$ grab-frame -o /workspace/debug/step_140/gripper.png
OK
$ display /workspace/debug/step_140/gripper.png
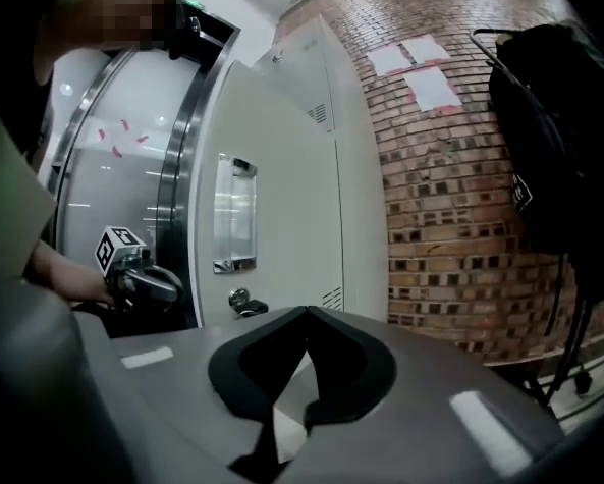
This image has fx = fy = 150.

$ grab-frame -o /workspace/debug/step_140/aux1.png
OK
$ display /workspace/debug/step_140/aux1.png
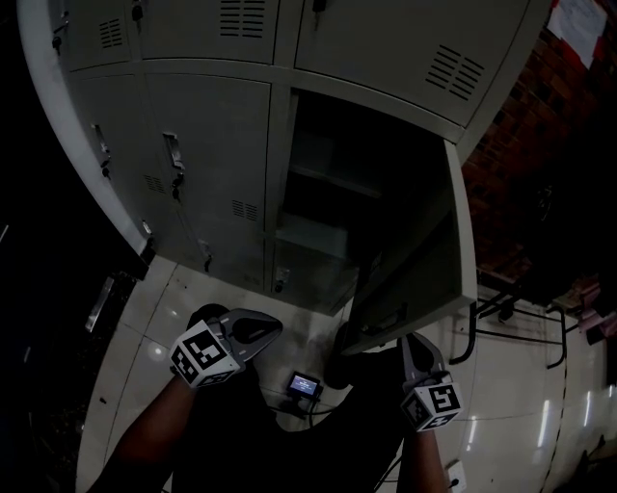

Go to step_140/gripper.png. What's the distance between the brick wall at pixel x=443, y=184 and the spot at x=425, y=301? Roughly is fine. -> 59cm
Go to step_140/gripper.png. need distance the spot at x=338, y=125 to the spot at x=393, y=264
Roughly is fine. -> 69cm
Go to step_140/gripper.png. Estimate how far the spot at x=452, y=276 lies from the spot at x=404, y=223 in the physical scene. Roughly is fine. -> 35cm
